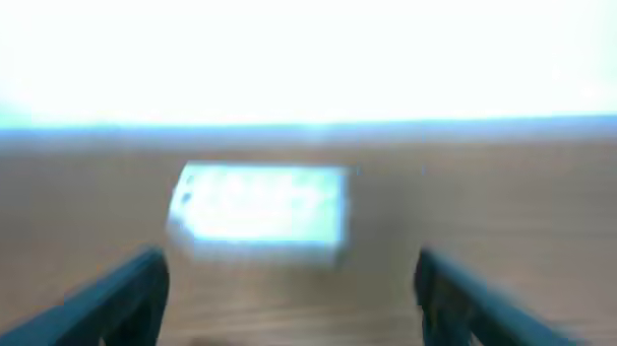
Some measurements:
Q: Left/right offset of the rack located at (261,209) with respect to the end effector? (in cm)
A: 4 to the left
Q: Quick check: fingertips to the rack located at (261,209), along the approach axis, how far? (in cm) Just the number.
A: 20
